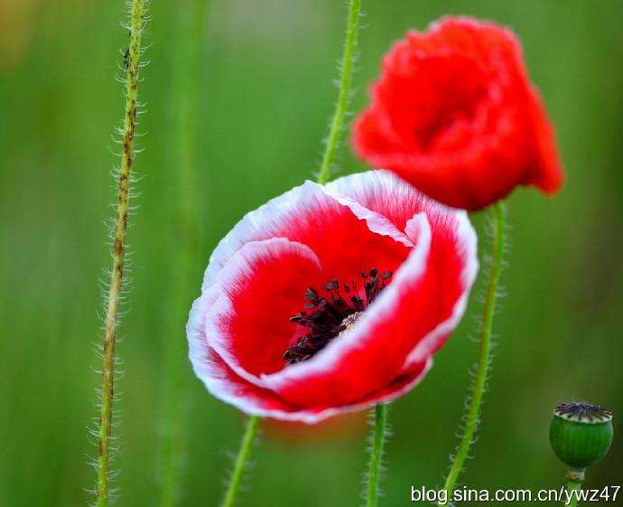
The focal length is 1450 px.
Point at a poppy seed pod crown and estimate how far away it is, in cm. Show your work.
Location: (581, 434)
Edge pixels: (579, 469), (582, 403)
Size in pixels = sqrt((582 - 579)^2 + (469 - 403)^2) = 66 px
Actual size: about 1.4 cm
Distance from the camera = focal length * actual size / size in pixels = 1450 * 1.4 / 66 = 30.8 cm
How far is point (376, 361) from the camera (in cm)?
30.2
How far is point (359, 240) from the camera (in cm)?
35.7
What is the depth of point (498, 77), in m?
0.29
